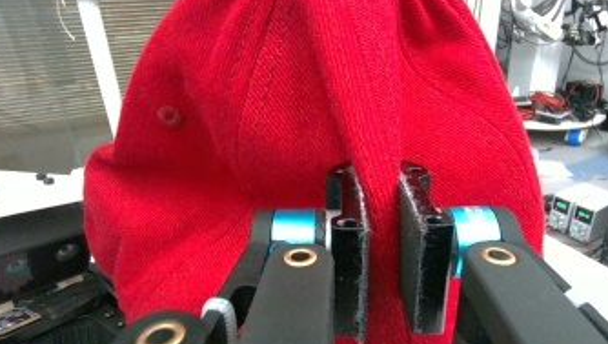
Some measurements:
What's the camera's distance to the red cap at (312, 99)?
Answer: 107 mm
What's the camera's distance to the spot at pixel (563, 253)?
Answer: 459 mm
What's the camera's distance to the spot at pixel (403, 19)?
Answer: 119 mm
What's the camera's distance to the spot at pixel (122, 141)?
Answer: 143 mm
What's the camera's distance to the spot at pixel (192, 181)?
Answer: 142 mm
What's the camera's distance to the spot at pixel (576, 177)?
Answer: 1999 mm
